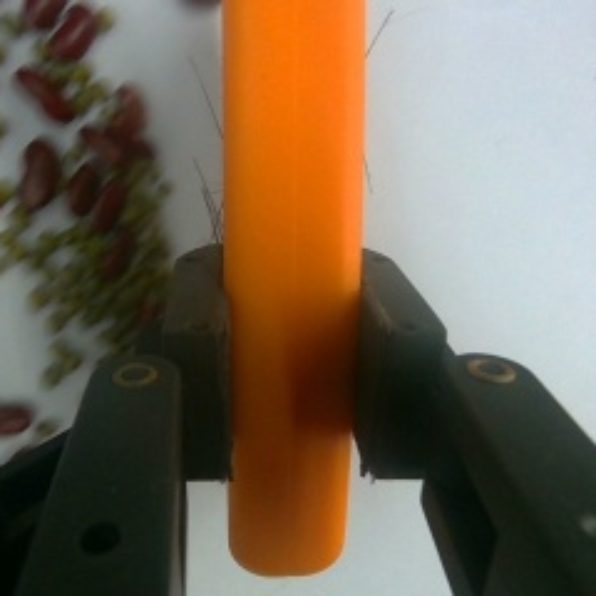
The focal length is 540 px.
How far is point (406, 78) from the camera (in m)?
0.20
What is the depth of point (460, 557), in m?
0.06
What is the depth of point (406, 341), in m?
0.07
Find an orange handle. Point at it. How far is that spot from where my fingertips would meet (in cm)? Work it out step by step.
Where the fingertips would meet: pixel (283, 329), depth ≈ 11.2 cm
Orange handle: pixel (294, 40), depth ≈ 6.8 cm
Forward = object depth - fingertip depth = 6.8 - 11.2 = -4.4 cm
Right of the fingertips ≈ -0.2 cm
Down from the fingertips ≈ -3.9 cm
Straight-line distance = √(forward² + right² + down²) = √((-4.4)² + (-0.2)² + (-3.9)²) = 5.9 cm
